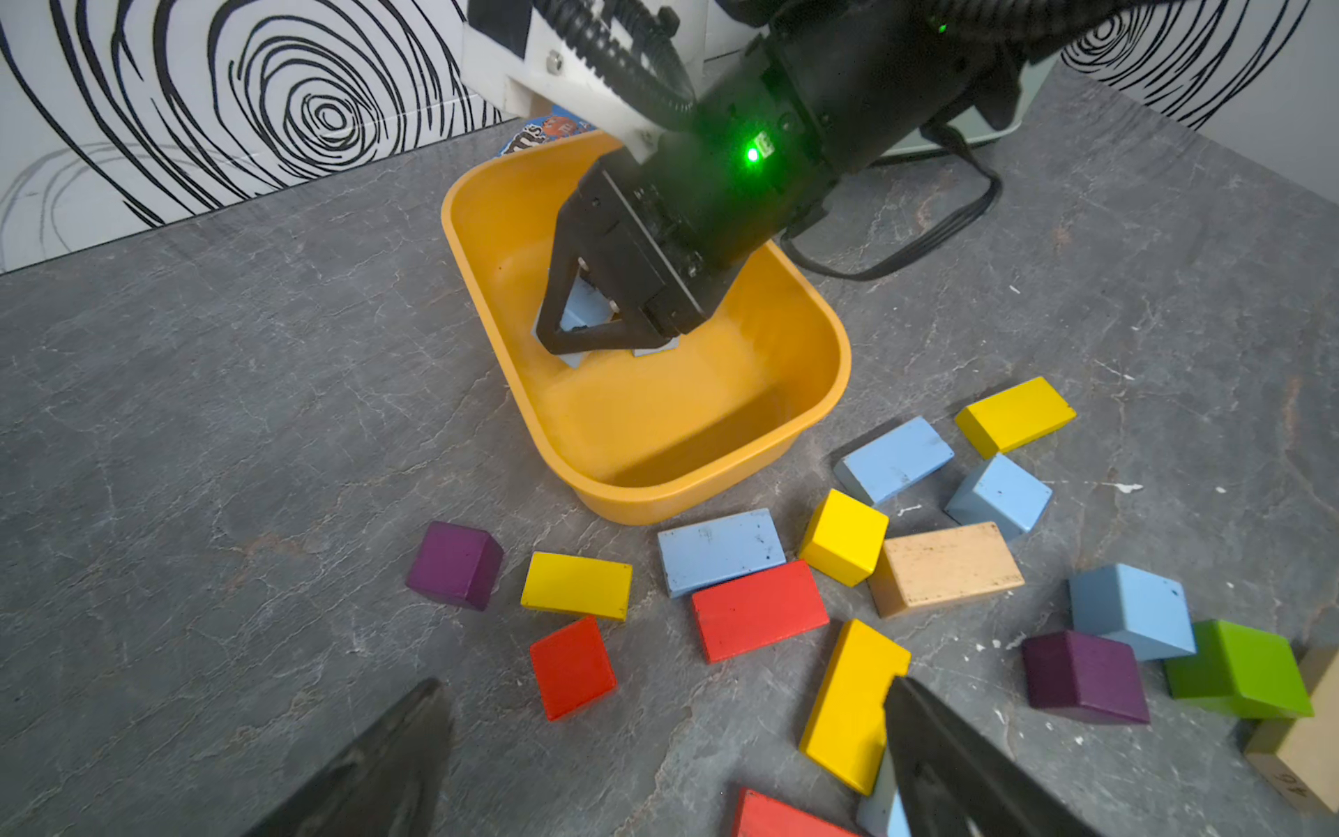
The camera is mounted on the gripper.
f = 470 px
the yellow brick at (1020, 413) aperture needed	3 centimeters
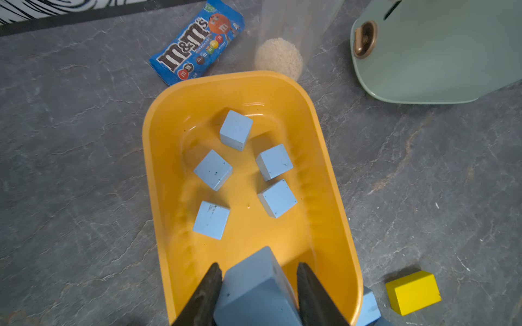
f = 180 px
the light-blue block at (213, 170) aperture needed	3 centimeters
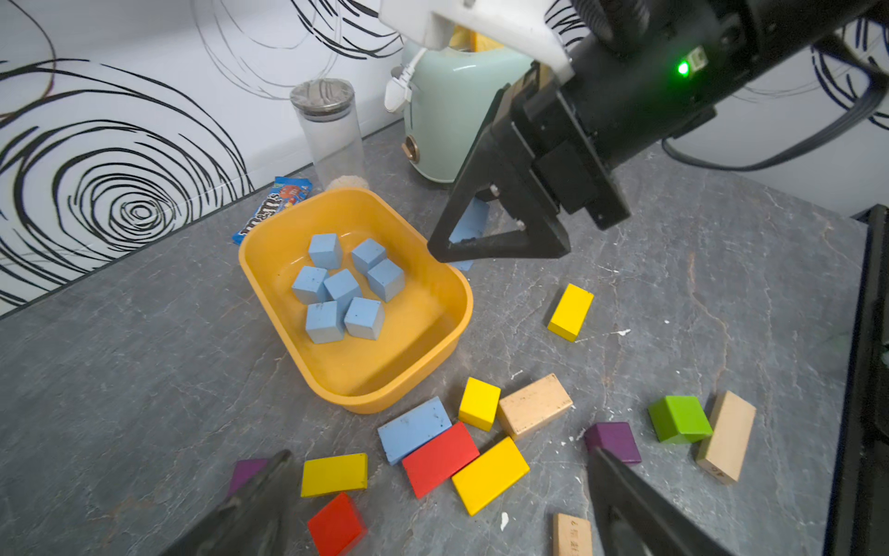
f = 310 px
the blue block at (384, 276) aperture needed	4 centimeters
